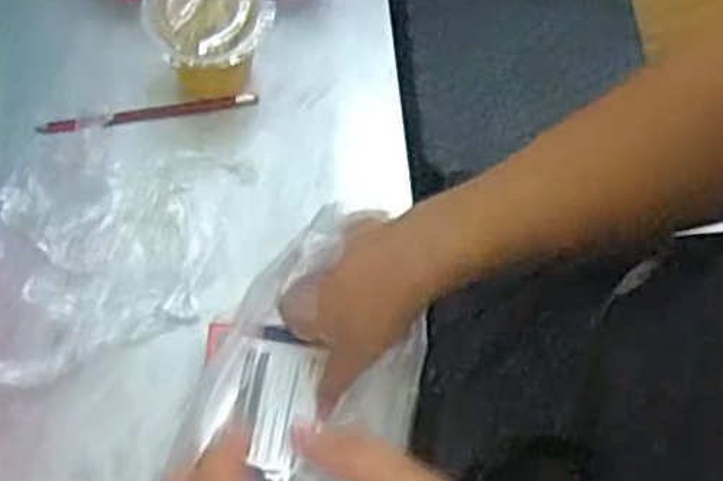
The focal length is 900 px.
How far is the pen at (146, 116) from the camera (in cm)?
71.6
